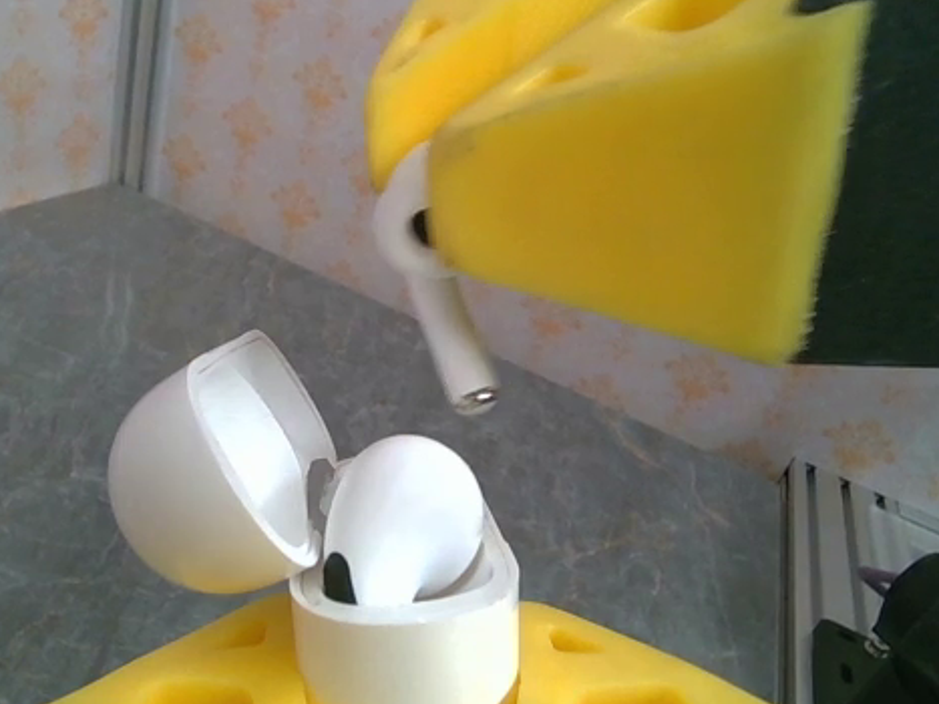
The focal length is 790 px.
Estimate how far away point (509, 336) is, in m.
0.762
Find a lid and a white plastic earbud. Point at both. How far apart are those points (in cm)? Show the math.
Lid: pixel (214, 457), depth: about 6.2 cm
White plastic earbud: pixel (405, 513), depth: about 7.1 cm
Gap in the image plane: about 1.6 cm
Depth gap = 7.1 - 6.2 = 0.9 cm
Distance = sqrt(gap in the image plane^2 + depth gap^2) = sqrt(1.6^2 + 0.9^2) = 1.8 cm
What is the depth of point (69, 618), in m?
0.373
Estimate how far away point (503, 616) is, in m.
0.068
